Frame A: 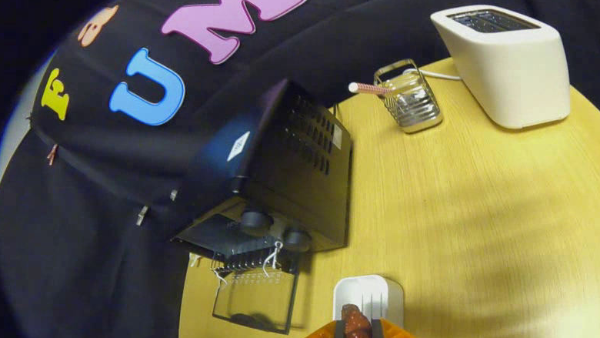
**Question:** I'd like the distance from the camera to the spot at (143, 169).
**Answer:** about 1045 millimeters

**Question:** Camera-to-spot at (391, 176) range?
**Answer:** about 347 millimeters

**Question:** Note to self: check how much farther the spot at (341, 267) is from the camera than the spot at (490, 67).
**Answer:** about 135 millimeters

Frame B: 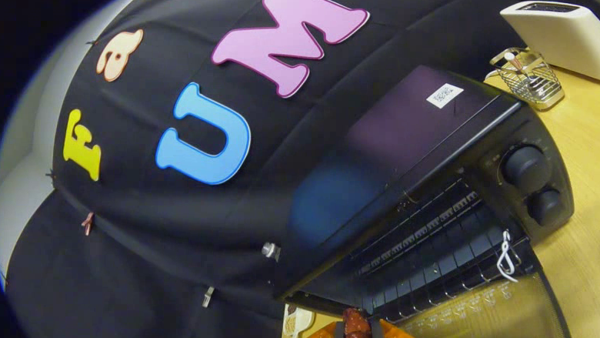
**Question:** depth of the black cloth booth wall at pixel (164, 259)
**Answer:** about 1045 millimeters

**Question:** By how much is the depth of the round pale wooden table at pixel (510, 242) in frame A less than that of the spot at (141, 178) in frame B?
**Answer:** 707 millimeters

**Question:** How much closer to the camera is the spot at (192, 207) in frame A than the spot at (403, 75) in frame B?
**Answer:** 272 millimeters

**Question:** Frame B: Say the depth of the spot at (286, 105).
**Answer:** about 702 millimeters

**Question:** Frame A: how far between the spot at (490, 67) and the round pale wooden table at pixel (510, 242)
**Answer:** about 210 millimeters

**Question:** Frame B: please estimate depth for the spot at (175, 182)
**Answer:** about 872 millimeters

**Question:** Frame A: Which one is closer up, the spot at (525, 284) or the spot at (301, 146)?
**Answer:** the spot at (525, 284)

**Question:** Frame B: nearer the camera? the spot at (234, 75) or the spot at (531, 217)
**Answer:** the spot at (531, 217)

